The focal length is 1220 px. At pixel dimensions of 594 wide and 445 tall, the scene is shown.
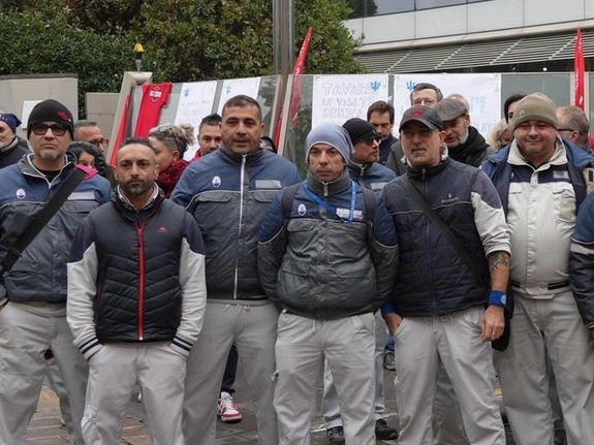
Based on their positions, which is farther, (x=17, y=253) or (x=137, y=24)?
(x=137, y=24)

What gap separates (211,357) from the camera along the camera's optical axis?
20.4 ft

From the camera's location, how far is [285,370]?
6031 mm

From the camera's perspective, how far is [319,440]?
7.85 m

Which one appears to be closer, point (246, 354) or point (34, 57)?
point (246, 354)

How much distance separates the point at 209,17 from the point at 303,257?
67.2ft

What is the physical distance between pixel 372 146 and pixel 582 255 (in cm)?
150

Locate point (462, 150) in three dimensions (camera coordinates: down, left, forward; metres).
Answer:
(-0.43, -0.97, 7.18)

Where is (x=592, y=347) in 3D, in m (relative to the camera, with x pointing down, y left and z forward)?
(0.65, -1.55, 6.37)

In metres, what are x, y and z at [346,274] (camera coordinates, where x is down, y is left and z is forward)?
(0.25, -0.24, 5.92)

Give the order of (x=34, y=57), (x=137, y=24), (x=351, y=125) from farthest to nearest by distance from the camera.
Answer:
(x=137, y=24)
(x=34, y=57)
(x=351, y=125)

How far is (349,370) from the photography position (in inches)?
235

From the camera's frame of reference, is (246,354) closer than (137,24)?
Yes

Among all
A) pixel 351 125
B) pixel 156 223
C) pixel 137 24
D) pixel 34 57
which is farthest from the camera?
pixel 137 24

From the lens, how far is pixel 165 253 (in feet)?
19.4

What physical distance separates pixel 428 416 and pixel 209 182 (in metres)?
1.64

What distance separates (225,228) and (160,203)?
42 cm

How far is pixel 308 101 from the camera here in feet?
47.4

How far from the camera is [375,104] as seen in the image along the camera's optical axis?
831 centimetres

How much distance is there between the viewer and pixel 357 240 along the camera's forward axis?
5979 mm

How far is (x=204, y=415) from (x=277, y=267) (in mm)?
874

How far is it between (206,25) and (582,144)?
60.1 feet

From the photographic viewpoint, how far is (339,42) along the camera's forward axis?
28.3 metres
